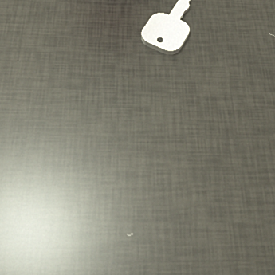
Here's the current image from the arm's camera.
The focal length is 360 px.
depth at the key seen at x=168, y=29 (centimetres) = 21
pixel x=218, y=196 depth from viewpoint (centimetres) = 17
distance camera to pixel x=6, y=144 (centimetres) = 18
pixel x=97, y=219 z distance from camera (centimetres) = 17
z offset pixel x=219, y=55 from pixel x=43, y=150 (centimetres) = 3
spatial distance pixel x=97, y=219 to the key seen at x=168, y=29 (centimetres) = 12
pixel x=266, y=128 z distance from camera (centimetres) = 19
